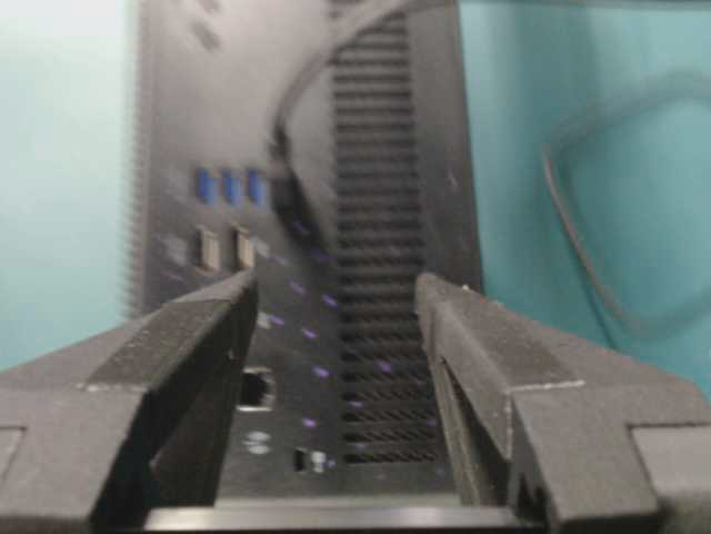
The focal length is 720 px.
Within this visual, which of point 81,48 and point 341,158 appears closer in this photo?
point 341,158

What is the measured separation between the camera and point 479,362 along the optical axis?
9.9cm

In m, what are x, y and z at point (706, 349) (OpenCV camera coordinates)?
(0.205, 0.042, 0.417)

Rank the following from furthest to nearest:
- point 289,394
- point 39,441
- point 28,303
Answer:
point 28,303
point 289,394
point 39,441

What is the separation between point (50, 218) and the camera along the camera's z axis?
42.8 cm

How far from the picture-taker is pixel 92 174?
1.430ft

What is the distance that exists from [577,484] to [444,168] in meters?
0.183

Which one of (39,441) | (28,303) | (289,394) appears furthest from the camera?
(28,303)

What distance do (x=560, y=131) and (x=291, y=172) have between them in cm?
26.4

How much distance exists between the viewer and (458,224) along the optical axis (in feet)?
0.787

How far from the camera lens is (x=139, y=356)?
0.097 metres

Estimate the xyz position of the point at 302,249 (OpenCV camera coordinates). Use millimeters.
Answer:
(-16, -9, 240)

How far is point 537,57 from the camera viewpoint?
463 mm

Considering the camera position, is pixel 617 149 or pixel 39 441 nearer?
pixel 39 441

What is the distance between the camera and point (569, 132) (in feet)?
1.485

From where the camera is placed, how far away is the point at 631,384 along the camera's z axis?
86 millimetres

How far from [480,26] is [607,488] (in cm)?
44.0

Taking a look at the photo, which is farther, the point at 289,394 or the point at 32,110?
the point at 32,110

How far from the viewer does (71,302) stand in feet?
1.362

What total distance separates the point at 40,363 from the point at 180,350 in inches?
0.71

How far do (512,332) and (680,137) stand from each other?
400 mm

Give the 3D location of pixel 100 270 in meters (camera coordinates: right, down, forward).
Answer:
(-0.146, -0.004, 0.420)

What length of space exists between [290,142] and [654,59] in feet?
1.052
